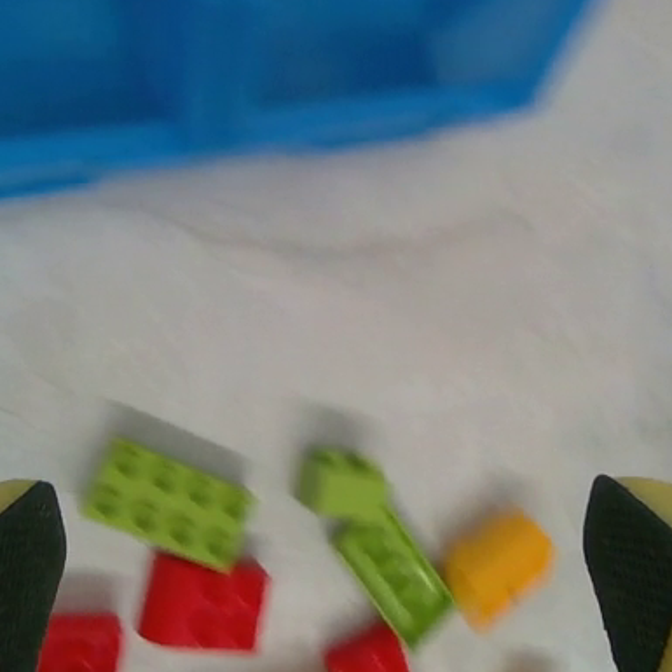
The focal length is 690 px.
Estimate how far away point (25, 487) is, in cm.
8.4
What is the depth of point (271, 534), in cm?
30.3
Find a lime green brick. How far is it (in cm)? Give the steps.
Position in the image: (341, 484)
Opposite edges: (301, 479), (386, 489)
Size in pixels = sqrt((386 - 301)^2 + (489 - 479)^2) = 86 px
True size ≈ 3.7 cm
Depth = focal length * true size / size in pixels = 690 * 3.7 / 86 = 29.7 cm
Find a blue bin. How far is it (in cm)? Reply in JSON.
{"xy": [11, 13], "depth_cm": 28.2}
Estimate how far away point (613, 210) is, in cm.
39.2
